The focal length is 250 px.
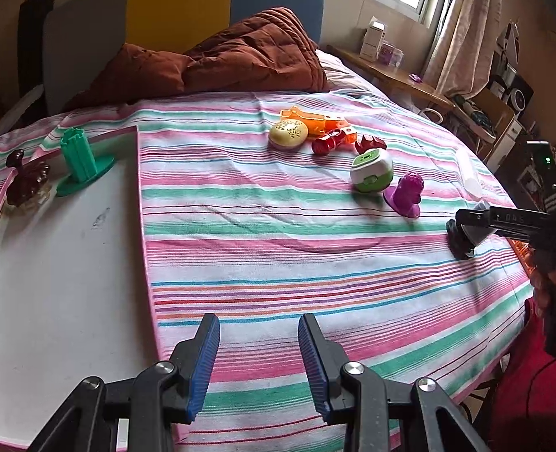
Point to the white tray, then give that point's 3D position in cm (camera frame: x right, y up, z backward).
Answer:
(59,273), at (-17.6, -3.4, -14.5)

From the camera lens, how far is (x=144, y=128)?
291 millimetres

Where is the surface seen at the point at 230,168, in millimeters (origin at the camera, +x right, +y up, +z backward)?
(-50, 62, -263)

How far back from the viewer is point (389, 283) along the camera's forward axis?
0.21m

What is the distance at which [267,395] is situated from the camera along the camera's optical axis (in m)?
0.13

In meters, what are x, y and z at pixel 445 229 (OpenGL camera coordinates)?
(0.224, 0.001, -0.285)

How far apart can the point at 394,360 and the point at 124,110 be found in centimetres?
48.5

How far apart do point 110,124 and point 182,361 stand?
1.253ft

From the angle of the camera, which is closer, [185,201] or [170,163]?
[185,201]

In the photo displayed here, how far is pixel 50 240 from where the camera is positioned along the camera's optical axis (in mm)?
161

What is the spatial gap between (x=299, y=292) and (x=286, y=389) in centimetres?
7.2

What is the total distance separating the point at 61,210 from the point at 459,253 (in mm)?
455

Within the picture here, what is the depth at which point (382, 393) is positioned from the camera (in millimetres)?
60

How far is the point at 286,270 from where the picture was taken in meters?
0.19

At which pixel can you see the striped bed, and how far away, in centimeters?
[305, 220], 23.7 centimeters

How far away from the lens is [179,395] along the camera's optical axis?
0.06 meters

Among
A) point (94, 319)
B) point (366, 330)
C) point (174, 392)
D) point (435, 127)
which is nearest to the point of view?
point (174, 392)

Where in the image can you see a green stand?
[81,162]

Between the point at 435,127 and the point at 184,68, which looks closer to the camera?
the point at 184,68

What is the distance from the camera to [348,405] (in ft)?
0.20
